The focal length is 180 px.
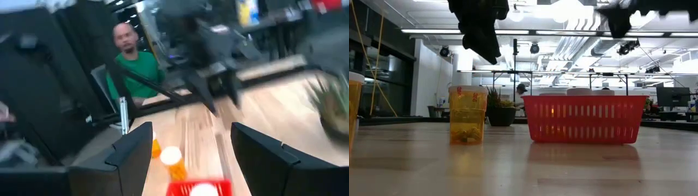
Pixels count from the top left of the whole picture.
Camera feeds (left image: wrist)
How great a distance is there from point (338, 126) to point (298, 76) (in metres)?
0.383

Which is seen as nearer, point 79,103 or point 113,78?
point 113,78

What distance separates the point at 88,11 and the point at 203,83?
0.509m

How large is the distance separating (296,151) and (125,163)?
0.065 meters

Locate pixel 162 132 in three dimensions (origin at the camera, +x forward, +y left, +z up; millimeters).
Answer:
(591, 50, -116)

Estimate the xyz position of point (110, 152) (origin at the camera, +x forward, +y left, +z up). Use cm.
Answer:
(6.8, 2.6, -2.1)

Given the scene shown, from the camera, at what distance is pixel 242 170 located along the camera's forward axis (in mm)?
92

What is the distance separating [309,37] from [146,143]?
3.895 meters

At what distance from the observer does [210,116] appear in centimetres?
59.4

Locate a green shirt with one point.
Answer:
[137,65]

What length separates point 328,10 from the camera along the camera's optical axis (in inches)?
74.44

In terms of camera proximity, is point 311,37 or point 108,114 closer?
point 108,114

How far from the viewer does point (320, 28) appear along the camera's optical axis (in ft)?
9.678

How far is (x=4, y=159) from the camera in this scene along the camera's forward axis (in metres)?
1.205

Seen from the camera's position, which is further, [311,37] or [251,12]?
[311,37]

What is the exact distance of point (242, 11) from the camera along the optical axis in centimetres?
109.5

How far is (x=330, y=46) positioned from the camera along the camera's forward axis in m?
2.925

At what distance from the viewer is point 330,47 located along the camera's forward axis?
2.928 meters
